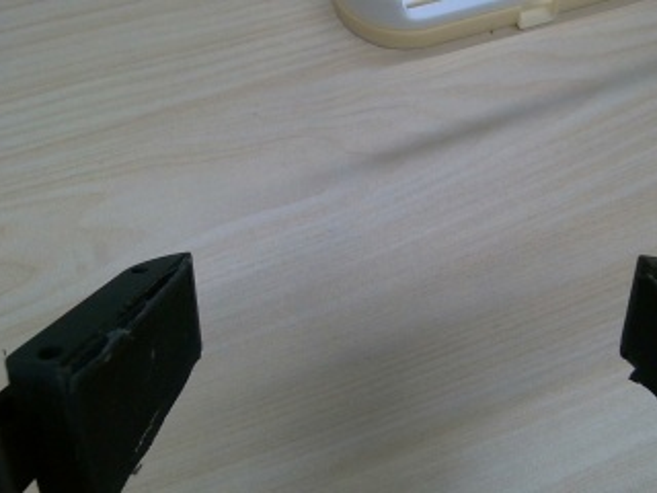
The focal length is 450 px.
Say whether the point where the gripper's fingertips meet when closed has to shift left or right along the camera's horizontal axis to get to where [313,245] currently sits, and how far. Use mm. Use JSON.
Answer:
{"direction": "left", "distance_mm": 26}

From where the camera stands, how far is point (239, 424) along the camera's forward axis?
0.506ft

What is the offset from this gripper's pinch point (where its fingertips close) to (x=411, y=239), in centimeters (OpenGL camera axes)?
(1.2, 1.0, -5.7)

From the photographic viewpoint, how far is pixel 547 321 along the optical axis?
0.15m

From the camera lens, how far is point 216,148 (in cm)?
18.9

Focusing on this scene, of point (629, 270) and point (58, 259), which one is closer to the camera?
point (629, 270)

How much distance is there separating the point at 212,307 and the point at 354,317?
0.171 feet

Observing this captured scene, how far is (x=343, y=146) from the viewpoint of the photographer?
0.18 metres

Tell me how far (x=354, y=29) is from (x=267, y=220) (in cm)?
9.6

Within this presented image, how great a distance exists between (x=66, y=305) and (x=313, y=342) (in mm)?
93

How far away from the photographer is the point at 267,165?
0.606ft

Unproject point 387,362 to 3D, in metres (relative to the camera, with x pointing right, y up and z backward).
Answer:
(0.021, -0.041, -0.156)

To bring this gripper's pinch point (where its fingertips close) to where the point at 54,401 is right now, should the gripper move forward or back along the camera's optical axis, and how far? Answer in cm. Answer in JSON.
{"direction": "back", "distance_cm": 5.2}

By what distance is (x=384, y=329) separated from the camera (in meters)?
0.16

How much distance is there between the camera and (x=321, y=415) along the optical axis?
0.15 m

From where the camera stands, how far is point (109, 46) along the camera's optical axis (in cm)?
21.1

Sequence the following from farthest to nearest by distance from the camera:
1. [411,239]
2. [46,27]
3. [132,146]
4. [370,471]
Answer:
[46,27] → [132,146] → [411,239] → [370,471]

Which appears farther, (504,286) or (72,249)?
(72,249)

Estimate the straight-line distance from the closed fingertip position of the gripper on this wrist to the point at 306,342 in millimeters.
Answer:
62

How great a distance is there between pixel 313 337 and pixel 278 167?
0.07 metres

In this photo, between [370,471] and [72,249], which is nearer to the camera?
[370,471]

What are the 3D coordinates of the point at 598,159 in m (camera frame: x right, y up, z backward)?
(0.111, 0.036, -0.172)

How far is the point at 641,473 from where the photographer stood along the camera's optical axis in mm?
136

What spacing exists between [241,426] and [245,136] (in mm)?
113

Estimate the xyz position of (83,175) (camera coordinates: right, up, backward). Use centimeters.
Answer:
(-9.9, 2.9, -19.1)

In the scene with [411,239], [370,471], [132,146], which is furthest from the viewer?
[132,146]
